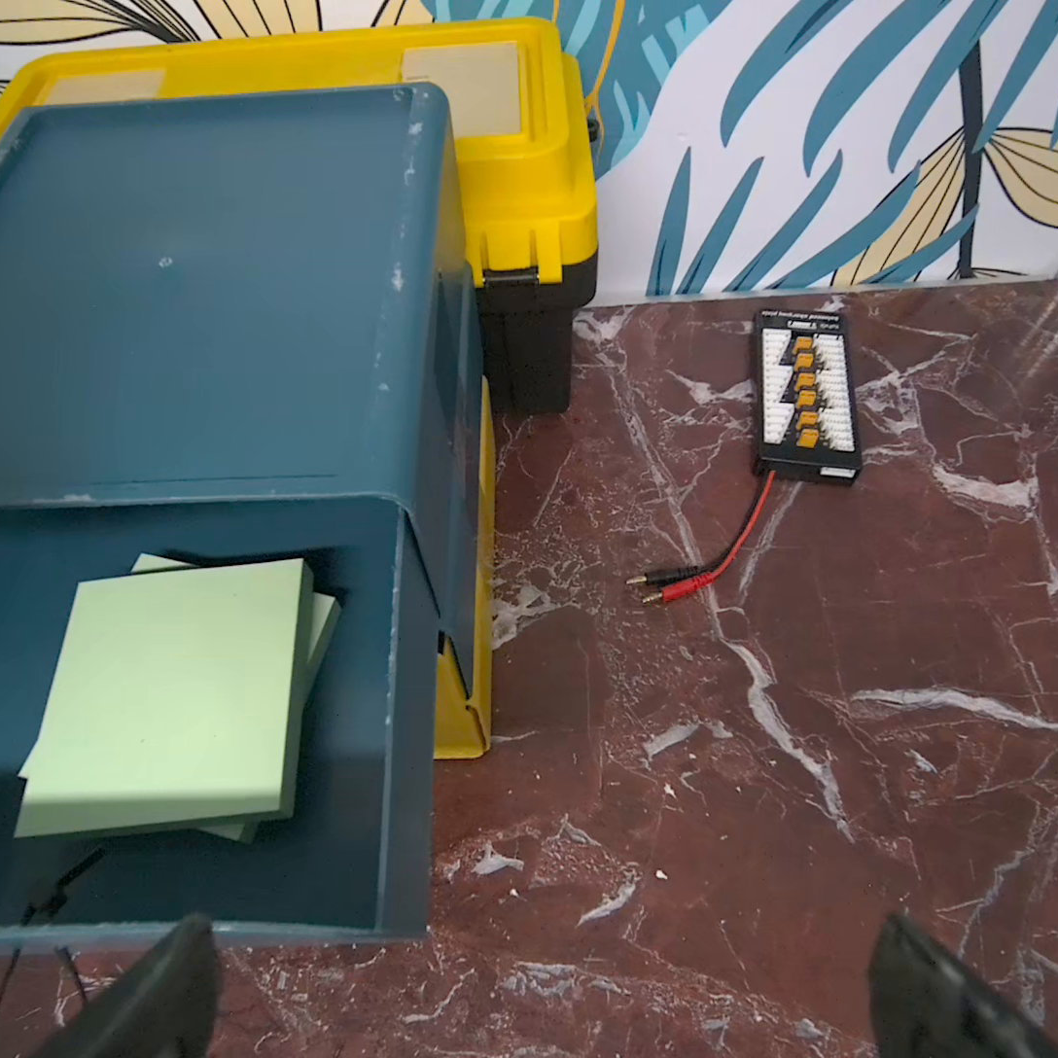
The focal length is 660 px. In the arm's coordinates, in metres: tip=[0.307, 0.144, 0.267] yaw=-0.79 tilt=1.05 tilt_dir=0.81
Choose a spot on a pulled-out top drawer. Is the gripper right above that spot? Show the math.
Pulled-out top drawer: at (412, 728)
Spot straight below the gripper: (569, 1015)
Gap right in the image ~ -0.038 m
Gap up in the image ~ 0.054 m
Image right, in the arm's axes = (cos(yaw), sin(yaw)) = (cos(-0.79), sin(-0.79)) = (0.704, -0.710)
Image up, in the arm's axes = (-sin(yaw), cos(yaw)) = (0.710, 0.704)
Move = gap right * image right + gap up * image up = -0.038 * (0.704, -0.710) + 0.054 * (0.710, 0.704) = (0.012, 0.065) m
Goal = tip + move = (0.307, 0.144) + (0.012, 0.065) = (0.319, 0.209) m
Distance to move = sqrt(0.012**2 + 0.065**2) = 0.066 m
Lined up (within 0.02 m)? 0.066 >= 0.02, so no
